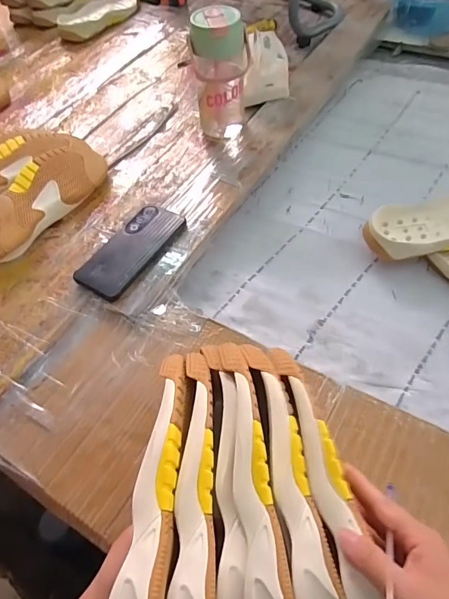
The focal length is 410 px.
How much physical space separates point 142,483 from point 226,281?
34.4 centimetres

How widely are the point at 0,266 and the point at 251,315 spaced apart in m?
0.38

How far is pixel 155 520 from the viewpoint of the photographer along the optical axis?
307mm

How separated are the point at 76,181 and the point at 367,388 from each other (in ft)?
1.72

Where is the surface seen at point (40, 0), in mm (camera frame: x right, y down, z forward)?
(-470, -763, 1050)

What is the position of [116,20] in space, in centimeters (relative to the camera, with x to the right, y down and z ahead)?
(-28.0, -72.5, 107.2)

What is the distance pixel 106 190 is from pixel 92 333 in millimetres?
272

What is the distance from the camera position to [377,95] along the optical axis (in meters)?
0.89

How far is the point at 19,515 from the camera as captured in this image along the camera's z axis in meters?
0.78

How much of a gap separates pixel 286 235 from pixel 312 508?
434 mm

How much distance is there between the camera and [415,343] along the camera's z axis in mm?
533

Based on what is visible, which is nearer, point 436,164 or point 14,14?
point 436,164

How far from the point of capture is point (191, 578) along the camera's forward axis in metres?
0.30

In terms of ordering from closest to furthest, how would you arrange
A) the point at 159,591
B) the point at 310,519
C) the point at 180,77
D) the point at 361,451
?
the point at 159,591
the point at 310,519
the point at 361,451
the point at 180,77

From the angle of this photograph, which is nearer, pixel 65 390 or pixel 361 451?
pixel 361 451

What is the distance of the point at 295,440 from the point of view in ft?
1.15

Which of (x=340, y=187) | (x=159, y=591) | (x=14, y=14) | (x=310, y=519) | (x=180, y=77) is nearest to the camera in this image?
(x=159, y=591)

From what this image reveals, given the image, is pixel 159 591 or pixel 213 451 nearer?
pixel 159 591

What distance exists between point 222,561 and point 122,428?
195 mm

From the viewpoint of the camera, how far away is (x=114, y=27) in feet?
3.45

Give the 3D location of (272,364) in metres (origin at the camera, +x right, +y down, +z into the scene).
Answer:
(0.046, 0.062, 0.396)

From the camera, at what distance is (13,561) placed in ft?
2.46

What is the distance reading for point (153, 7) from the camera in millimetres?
1124
